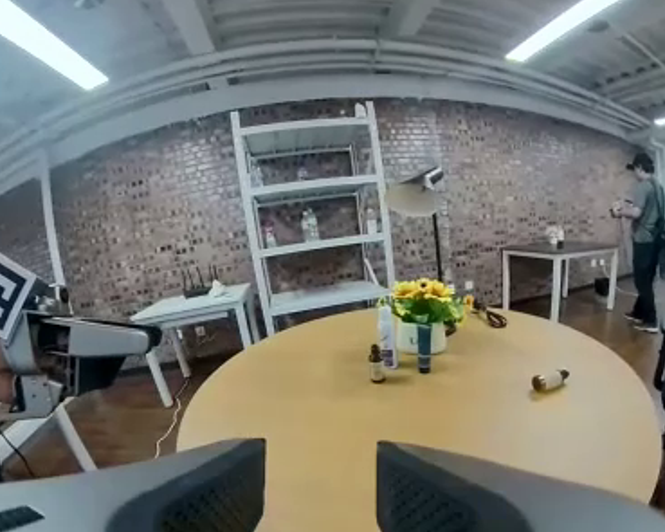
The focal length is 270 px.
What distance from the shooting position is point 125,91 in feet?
6.01

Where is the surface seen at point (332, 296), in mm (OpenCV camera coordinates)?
(0, 235, 2093)

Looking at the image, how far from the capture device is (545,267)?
2.97 m

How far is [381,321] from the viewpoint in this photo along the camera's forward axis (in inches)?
22.71

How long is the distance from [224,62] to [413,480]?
2727 millimetres

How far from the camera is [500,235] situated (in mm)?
2856

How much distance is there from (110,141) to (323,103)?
2.11 metres

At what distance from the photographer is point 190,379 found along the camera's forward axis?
2.16m

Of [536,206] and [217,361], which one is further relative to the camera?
[536,206]

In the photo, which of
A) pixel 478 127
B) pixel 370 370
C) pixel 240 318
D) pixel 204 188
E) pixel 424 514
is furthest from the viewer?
pixel 478 127

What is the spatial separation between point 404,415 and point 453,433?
0.09m

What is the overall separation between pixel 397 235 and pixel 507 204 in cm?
142.6

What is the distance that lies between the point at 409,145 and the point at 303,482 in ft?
9.57

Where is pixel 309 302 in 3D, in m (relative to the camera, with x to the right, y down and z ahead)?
(-0.178, 0.271, 2.044)

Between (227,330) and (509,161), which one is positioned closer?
(227,330)

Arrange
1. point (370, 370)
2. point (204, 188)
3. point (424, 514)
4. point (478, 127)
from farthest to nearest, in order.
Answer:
1. point (478, 127)
2. point (204, 188)
3. point (370, 370)
4. point (424, 514)

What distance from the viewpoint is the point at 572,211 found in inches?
117.68

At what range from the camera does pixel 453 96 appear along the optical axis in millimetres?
2651

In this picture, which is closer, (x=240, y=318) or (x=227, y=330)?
(x=240, y=318)

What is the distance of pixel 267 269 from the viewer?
2547 mm

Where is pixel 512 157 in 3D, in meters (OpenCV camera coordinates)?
(2.081, -1.315, 2.811)

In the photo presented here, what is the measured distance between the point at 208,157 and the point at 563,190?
4171 mm

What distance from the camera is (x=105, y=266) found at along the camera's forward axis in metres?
2.28
